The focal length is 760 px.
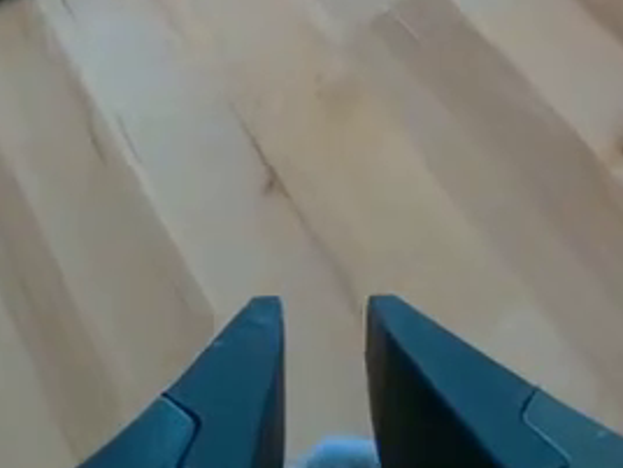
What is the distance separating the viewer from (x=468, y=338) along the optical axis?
0.243 metres

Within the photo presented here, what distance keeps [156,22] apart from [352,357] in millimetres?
160

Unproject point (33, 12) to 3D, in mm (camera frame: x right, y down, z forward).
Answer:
(-124, -99, 328)

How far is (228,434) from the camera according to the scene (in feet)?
0.216

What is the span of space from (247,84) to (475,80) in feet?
0.279

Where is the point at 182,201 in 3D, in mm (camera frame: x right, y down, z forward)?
(-49, -12, 283)

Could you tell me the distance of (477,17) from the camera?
0.272 meters

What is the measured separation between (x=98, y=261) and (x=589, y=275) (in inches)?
6.79

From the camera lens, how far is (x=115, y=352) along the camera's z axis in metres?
0.273

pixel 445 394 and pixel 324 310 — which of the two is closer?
pixel 445 394

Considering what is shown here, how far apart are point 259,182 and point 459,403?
0.681 ft

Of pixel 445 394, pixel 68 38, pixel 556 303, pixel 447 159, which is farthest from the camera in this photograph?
pixel 68 38

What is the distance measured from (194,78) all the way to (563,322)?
163 millimetres

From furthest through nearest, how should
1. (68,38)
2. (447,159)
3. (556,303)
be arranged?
(68,38), (447,159), (556,303)

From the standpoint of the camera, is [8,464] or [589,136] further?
[8,464]

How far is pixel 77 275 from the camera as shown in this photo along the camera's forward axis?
0.285m

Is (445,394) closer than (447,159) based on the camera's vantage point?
Yes

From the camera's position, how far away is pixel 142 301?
27.5 centimetres

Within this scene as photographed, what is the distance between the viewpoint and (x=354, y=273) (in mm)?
258

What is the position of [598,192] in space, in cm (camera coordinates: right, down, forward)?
(9.0, -1.3, 24.5)

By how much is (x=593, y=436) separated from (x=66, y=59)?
0.294m

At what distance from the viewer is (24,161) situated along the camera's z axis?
1.006 feet

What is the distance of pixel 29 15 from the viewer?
1.077ft
